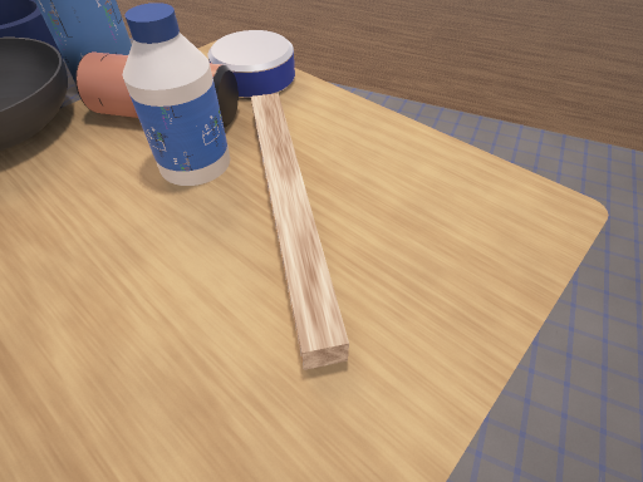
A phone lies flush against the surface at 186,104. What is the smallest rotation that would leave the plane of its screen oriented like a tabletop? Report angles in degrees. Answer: 89
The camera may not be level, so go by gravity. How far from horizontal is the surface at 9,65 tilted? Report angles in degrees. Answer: 57
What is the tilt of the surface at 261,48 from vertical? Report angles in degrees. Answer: 90
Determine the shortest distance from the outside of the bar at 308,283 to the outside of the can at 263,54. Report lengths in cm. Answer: 2.7
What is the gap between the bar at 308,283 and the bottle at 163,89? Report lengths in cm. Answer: 2.6
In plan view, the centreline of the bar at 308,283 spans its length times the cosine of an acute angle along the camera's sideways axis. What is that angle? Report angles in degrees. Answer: 78
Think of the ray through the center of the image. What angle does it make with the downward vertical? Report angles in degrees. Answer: 41
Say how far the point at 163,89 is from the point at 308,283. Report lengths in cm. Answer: 15.8
